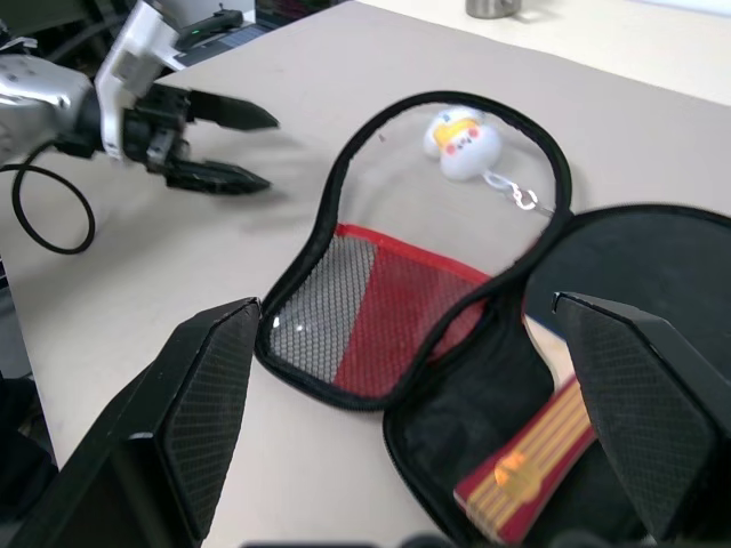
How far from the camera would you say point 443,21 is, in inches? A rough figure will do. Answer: 25 in
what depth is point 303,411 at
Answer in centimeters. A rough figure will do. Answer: 26 cm
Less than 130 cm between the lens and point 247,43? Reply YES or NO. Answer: YES
